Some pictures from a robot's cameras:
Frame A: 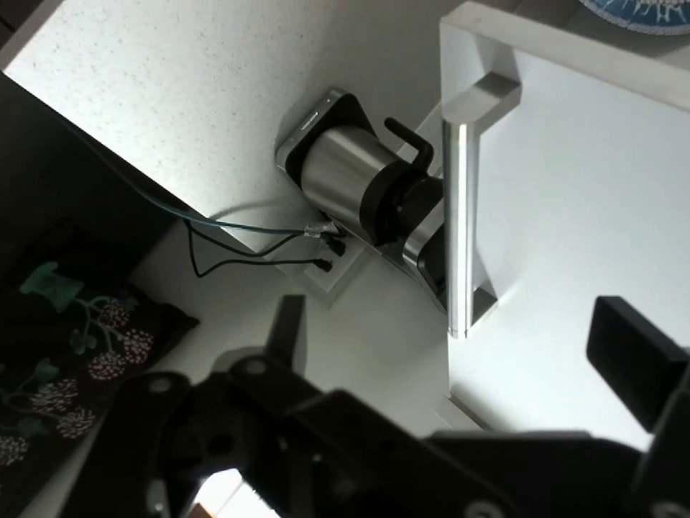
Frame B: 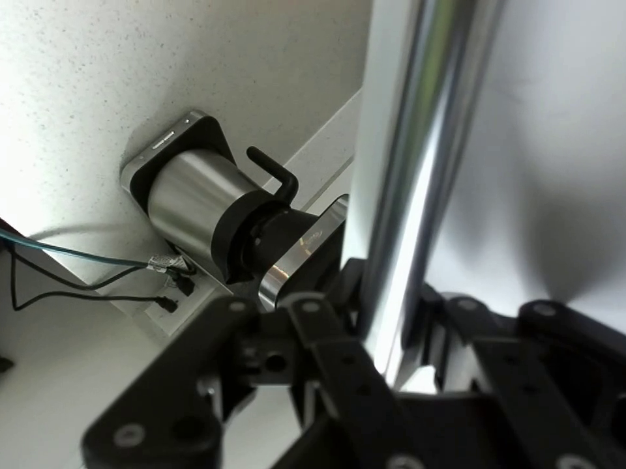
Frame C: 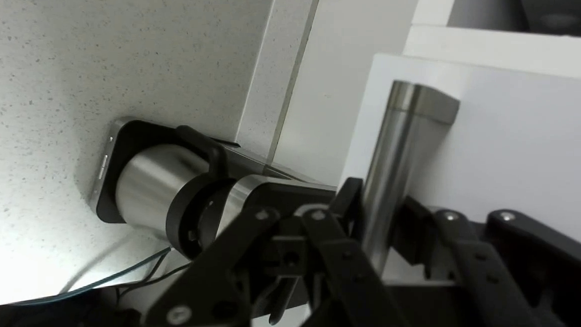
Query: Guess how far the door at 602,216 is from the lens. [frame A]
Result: 22.7 centimetres
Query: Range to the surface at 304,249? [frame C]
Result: 11.4 centimetres
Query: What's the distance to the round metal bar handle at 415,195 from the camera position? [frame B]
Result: 11.0 centimetres
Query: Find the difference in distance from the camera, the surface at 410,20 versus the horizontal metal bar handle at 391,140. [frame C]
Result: 46.2 centimetres
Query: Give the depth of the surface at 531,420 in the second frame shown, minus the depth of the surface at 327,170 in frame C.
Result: -59.0 centimetres
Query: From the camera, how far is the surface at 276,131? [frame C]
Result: 74.4 centimetres
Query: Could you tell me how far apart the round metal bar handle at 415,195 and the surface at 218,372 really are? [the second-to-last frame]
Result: 5.8 centimetres
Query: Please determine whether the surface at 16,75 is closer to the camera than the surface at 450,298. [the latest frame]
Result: no
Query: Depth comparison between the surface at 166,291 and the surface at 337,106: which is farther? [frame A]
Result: the surface at 166,291
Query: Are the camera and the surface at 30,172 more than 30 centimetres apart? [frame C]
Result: yes
